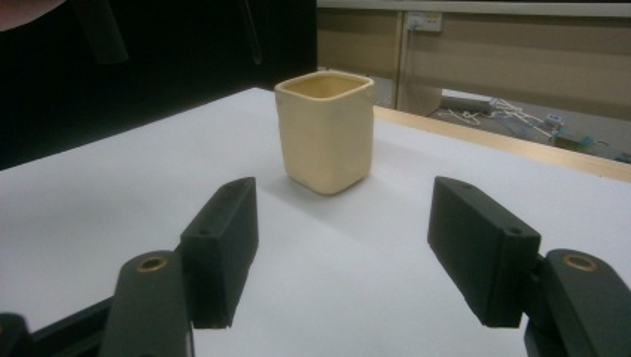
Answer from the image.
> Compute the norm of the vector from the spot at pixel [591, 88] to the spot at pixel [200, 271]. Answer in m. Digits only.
1.684
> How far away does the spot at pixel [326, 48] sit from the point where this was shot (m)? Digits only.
1.941
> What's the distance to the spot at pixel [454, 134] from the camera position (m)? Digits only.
0.505
